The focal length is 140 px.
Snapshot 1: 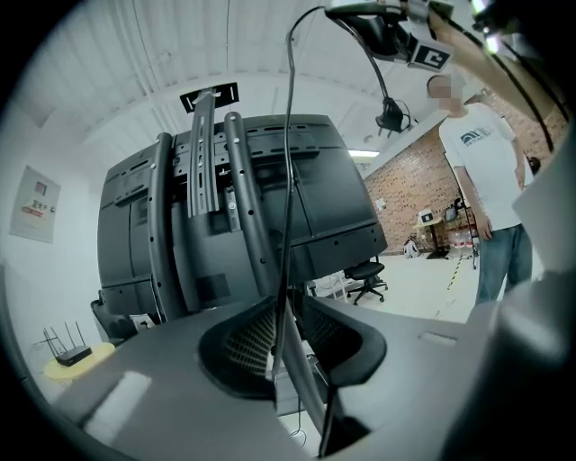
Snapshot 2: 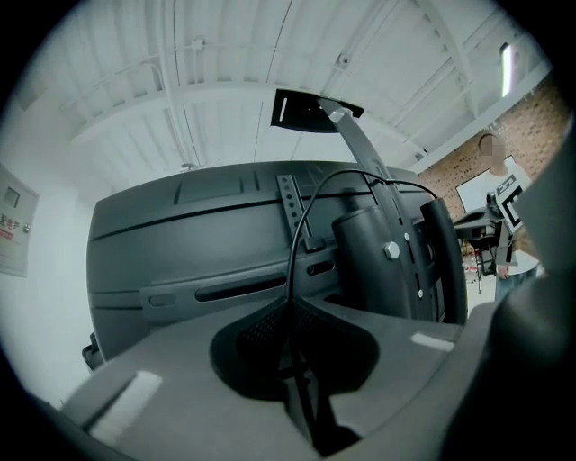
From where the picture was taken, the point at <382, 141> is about 1717 mm away.
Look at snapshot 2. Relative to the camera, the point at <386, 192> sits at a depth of 177 mm.
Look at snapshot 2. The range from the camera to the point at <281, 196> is 208 mm.
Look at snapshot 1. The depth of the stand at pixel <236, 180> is 254 mm.
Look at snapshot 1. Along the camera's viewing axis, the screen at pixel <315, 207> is 405 mm out.
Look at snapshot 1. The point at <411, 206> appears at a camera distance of 2486 mm.
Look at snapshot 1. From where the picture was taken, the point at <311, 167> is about 434 mm away.
